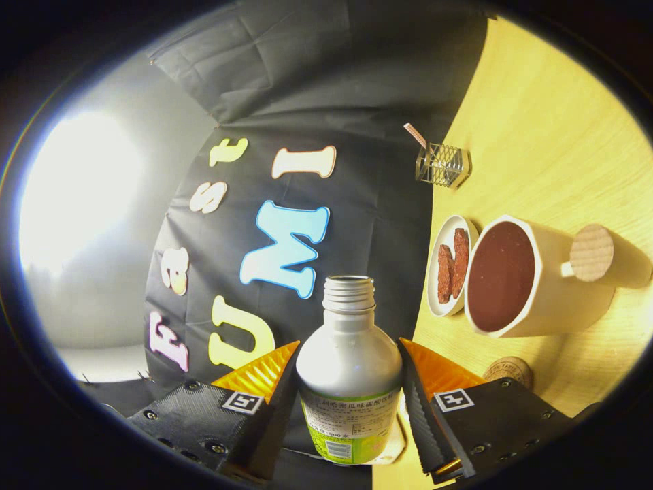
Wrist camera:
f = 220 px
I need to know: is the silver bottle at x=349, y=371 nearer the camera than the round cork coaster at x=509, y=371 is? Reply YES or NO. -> YES.
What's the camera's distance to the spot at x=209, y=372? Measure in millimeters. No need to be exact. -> 663 mm.
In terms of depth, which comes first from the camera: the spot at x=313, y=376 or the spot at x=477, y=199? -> The spot at x=313, y=376.
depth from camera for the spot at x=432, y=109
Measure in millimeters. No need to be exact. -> 593 mm.
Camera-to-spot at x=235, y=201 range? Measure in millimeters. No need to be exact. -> 849 mm.
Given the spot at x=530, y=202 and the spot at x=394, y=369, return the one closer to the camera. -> The spot at x=394, y=369.
